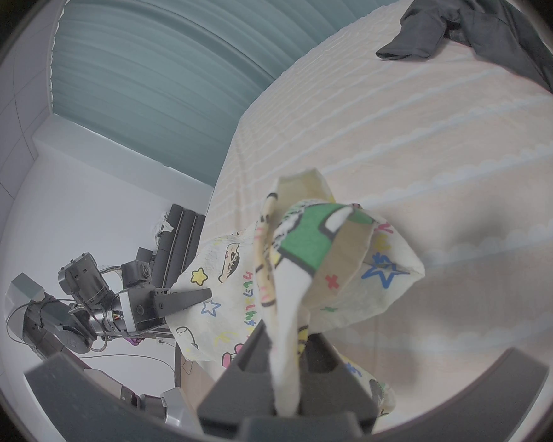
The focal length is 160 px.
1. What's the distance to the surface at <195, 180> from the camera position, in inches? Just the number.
85.4
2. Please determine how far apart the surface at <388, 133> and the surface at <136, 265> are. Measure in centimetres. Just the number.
39.1
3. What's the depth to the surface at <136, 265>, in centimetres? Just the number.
17.1
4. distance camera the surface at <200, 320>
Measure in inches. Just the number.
6.0
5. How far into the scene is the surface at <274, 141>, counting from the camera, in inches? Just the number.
18.1
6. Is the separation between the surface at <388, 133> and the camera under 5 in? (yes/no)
No
